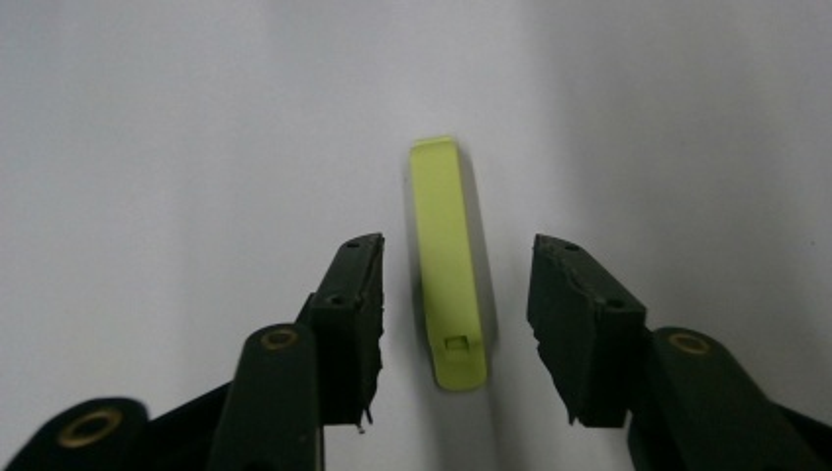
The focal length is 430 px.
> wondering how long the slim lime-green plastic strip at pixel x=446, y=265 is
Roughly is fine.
7cm
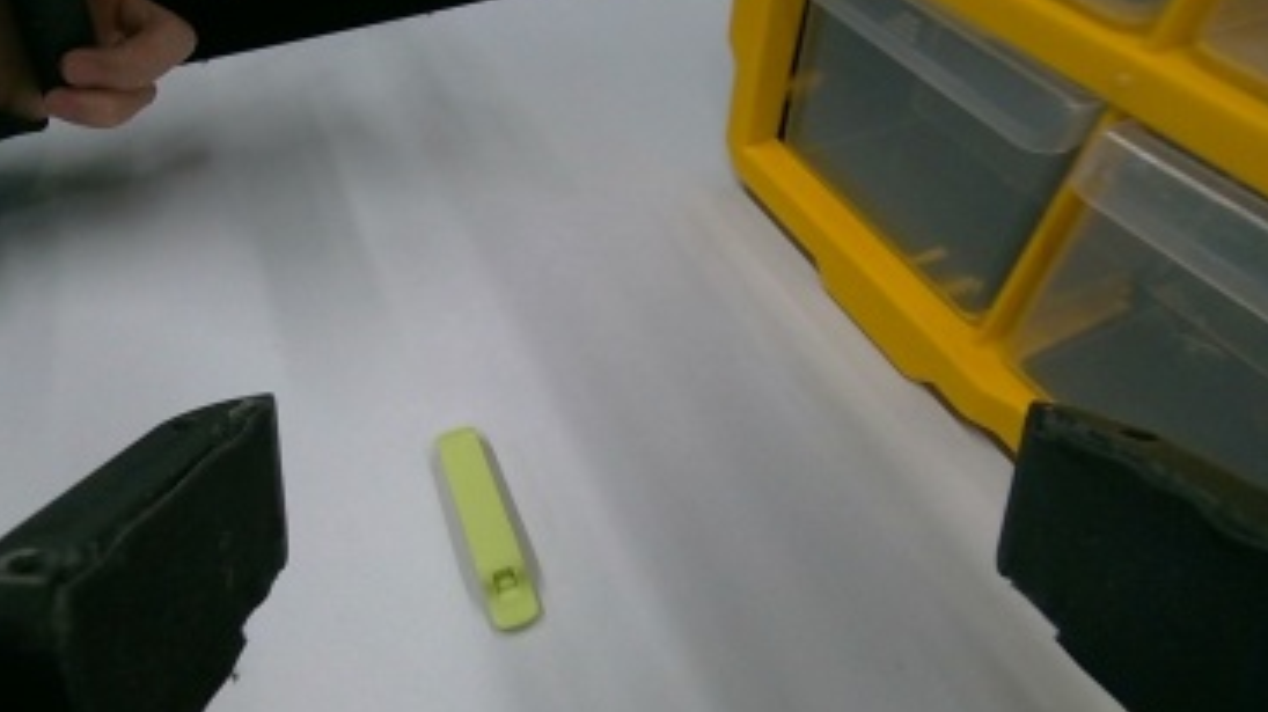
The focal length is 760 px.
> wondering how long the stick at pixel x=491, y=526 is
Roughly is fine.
6cm
